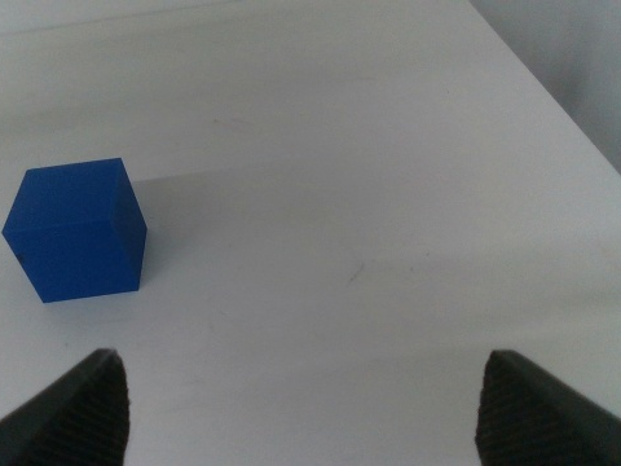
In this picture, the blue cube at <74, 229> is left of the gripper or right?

left

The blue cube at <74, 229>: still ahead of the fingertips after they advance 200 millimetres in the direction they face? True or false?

false

